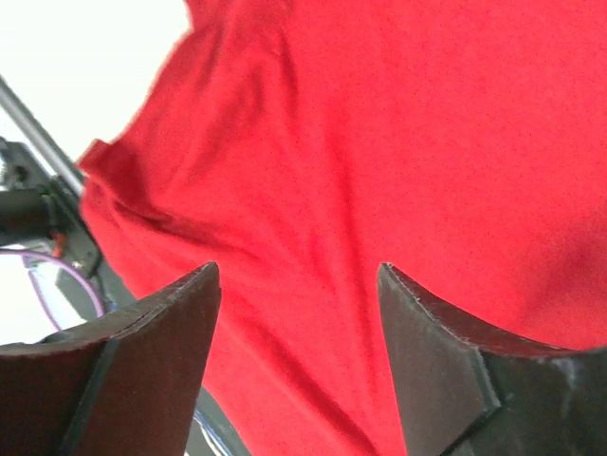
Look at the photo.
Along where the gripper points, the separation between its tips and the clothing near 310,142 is 5.6 inches.
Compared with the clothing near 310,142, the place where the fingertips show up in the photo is lower.
